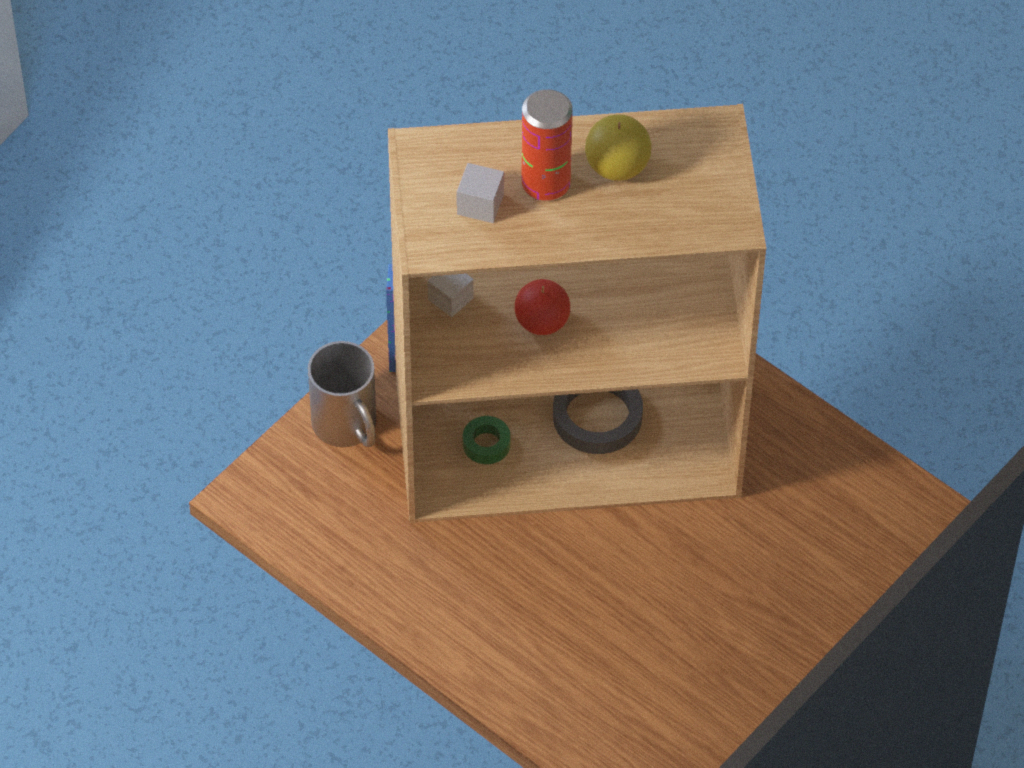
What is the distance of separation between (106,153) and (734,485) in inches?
63.97

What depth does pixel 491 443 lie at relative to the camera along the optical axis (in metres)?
4.563

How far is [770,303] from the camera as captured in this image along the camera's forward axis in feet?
18.591

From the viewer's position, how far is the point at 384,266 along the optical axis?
5.701 m

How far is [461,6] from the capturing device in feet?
19.631

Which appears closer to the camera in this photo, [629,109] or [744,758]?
[744,758]

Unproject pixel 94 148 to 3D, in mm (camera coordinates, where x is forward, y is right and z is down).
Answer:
(5822, -630, -356)

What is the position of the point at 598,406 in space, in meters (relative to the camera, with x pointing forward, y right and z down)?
(4.594, 0.103, 0.027)

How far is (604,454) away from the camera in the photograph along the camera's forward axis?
455.5cm

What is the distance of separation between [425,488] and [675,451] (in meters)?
0.300

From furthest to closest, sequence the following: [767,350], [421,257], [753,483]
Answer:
[767,350]
[753,483]
[421,257]

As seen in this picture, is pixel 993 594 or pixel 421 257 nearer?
pixel 421 257

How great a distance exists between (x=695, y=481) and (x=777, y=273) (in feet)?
3.967

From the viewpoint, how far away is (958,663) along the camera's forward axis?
463.1 cm

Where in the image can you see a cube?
(451, 292)

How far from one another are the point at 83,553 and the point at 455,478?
103.9 centimetres

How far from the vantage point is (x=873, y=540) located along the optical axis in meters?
4.497

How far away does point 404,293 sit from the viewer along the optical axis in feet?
13.544
